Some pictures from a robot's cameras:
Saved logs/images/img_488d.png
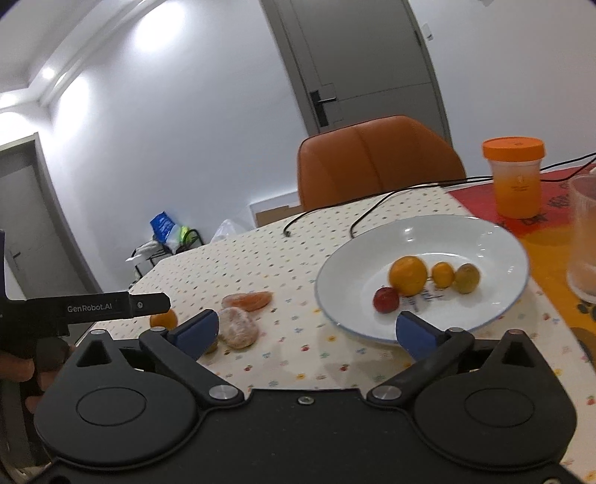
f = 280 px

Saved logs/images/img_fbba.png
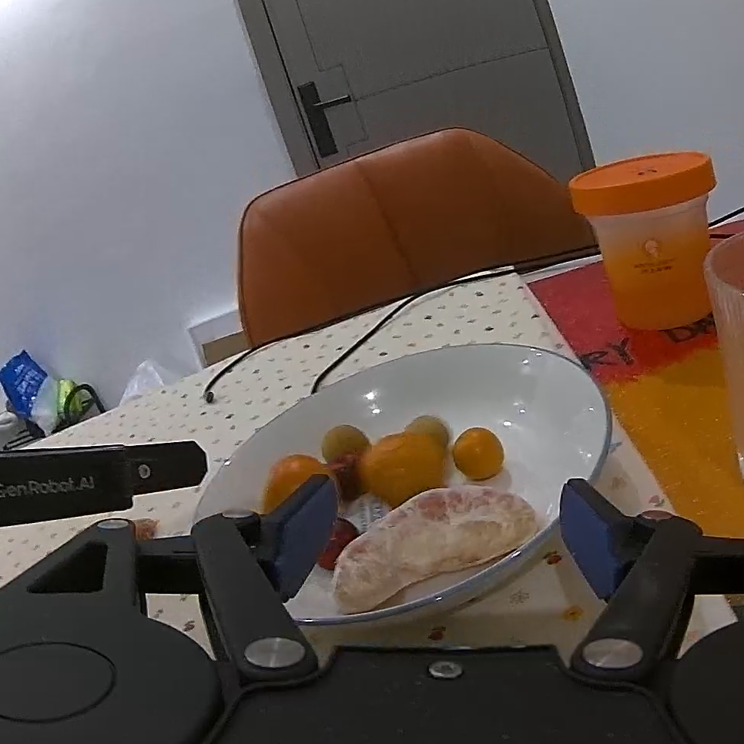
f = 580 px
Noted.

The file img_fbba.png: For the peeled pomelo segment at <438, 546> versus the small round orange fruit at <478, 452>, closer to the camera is the peeled pomelo segment.
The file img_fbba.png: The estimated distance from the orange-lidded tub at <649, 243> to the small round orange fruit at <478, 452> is 7 in.
